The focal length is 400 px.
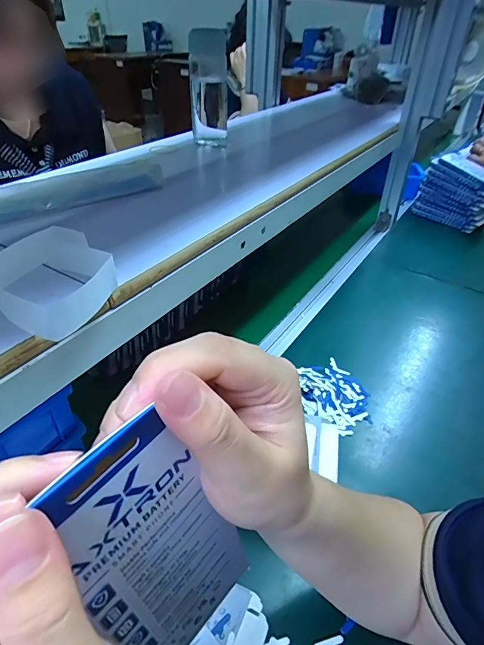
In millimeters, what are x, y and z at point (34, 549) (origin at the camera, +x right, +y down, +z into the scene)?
(-54, 59, 103)

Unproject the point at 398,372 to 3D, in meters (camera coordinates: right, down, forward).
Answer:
(0.229, 0.074, 0.586)

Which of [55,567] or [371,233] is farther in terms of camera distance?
[371,233]

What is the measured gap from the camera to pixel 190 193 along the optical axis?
0.721 m

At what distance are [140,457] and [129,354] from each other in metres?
0.448

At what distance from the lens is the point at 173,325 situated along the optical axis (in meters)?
0.625

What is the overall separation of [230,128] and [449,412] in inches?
33.83

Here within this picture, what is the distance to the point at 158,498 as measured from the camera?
15.2 centimetres

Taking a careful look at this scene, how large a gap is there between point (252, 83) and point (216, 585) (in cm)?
107.1

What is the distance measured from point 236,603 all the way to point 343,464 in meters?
0.190

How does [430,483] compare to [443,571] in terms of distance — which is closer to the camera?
[443,571]

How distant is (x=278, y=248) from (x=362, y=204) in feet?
0.803

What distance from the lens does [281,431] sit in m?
0.169

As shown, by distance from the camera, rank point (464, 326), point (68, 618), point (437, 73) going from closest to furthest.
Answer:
point (68, 618) → point (464, 326) → point (437, 73)

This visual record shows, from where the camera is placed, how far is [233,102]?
4.950 feet

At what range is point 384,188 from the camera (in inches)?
37.96

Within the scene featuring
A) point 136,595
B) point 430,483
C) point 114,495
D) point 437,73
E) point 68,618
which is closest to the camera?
point 68,618

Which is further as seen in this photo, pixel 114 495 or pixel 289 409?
pixel 289 409

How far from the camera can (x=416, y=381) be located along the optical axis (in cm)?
57.1

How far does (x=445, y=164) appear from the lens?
948 millimetres

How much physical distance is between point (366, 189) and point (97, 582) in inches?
41.21

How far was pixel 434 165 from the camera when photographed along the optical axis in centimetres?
97.5

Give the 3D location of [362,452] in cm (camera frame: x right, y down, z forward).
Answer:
(14.7, 15.7, 48.6)
